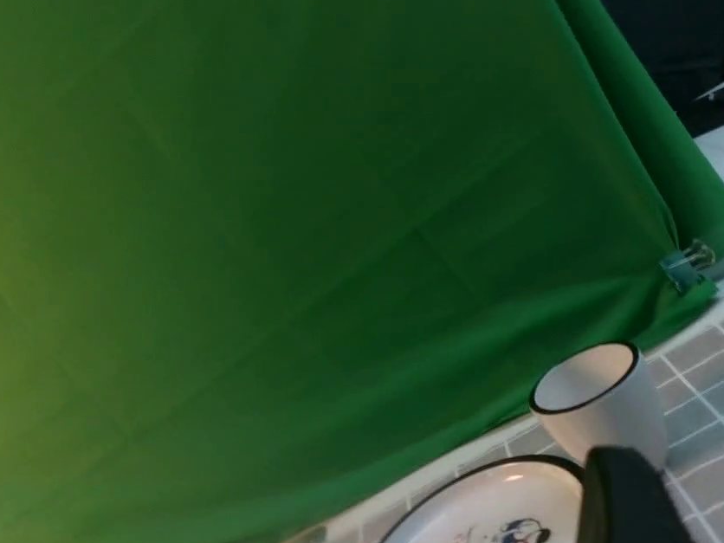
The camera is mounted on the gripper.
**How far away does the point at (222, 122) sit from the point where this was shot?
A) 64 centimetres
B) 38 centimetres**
A)

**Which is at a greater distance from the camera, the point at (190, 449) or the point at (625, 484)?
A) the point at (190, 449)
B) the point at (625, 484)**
A)

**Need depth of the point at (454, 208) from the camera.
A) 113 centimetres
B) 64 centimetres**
B)

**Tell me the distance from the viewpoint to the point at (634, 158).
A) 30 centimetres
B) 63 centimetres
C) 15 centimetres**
B)

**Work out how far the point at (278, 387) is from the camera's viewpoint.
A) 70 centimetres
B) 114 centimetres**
A)

